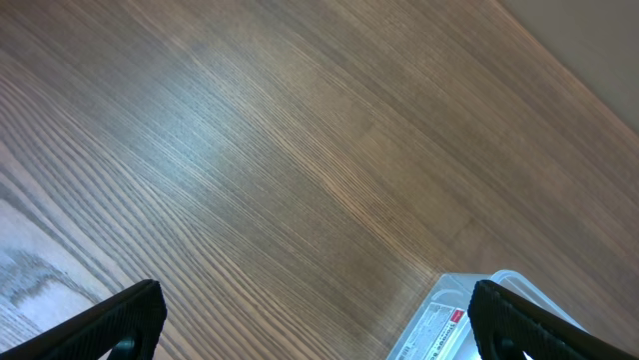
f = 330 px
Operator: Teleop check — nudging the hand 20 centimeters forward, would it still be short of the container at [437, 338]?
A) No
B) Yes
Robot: A)
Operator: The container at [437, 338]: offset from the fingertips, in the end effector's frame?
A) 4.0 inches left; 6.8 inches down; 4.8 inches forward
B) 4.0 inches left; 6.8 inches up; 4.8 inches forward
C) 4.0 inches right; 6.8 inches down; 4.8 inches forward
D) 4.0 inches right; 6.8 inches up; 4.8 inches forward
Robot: C)
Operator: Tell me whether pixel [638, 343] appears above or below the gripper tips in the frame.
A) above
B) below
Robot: B)
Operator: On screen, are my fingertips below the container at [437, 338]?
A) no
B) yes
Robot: A)
